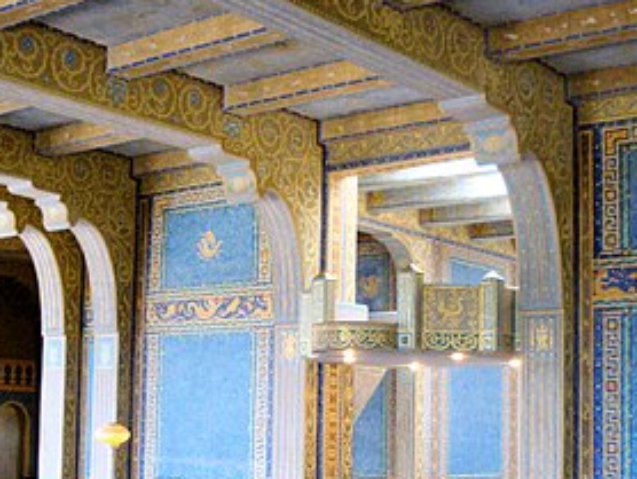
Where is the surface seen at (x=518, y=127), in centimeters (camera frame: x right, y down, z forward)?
(103, -58, 618)

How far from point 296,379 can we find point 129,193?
220 centimetres

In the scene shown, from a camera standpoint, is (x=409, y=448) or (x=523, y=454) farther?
(x=409, y=448)

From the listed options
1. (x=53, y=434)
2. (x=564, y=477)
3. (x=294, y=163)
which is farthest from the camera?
(x=53, y=434)

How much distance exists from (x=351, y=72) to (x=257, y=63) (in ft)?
1.73

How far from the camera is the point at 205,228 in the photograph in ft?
28.3

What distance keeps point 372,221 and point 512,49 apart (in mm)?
4054

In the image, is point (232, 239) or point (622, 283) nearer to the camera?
point (622, 283)

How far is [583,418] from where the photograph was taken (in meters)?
6.35

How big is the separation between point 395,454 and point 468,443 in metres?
0.92

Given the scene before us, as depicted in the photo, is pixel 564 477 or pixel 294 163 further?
pixel 294 163

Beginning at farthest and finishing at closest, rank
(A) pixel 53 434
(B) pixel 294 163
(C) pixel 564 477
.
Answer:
(A) pixel 53 434 → (B) pixel 294 163 → (C) pixel 564 477

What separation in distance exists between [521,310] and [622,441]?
35.5 inches

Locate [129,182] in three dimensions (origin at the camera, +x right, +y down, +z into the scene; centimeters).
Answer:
(-139, -42, 901)

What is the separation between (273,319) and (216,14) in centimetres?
254

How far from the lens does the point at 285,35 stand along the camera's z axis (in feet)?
18.1

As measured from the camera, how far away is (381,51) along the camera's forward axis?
5339 mm

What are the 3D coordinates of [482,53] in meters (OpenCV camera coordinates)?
(0.82, -0.93, 6.04)

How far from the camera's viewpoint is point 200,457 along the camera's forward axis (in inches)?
328

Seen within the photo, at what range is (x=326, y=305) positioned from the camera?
704 cm

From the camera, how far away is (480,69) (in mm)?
5989

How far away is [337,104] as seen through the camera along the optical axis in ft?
24.1

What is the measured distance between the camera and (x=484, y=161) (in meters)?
6.30
